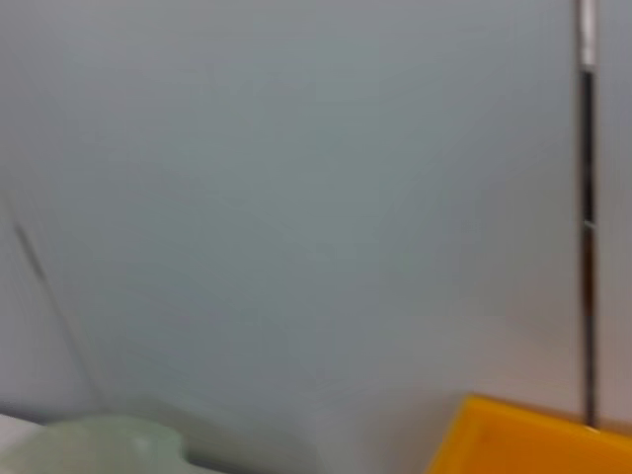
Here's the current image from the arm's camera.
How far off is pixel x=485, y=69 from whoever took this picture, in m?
roughly 0.268 m

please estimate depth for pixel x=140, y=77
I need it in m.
roughly 0.350 m

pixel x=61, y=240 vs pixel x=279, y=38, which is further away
pixel x=61, y=240

